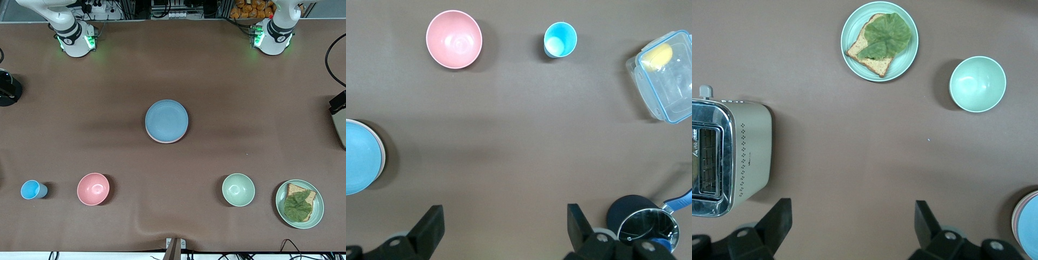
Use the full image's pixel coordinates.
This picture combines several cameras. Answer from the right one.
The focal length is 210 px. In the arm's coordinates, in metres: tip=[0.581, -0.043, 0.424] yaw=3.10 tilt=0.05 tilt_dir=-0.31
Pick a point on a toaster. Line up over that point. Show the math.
Toaster: pixel (731, 157)
Spot straight below the gripper: (870, 143)
Gap right in the image ≈ -0.283 m
Gap up in the image ≈ -0.006 m
Image right, in the arm's axes = (cos(yaw), sin(yaw)) = (cos(3.10), sin(3.10)) = (-0.999, 0.042)
Image up, in the arm's axes = (-sin(yaw), cos(yaw)) = (-0.042, -0.999)
Move = gap right · image right + gap up · image up = -0.283 · (-0.999, 0.042) + (-0.006) · (-0.042, -0.999) = (0.283, -0.006) m
New position = tip + move = (0.581, -0.043) + (0.283, -0.006) = (0.864, -0.049) m
Distance to move = √(0.283² + (-0.006)²) = 0.283 m
Lined up to begin with (within 0.02 m)? 0.283 ≥ 0.02, so no
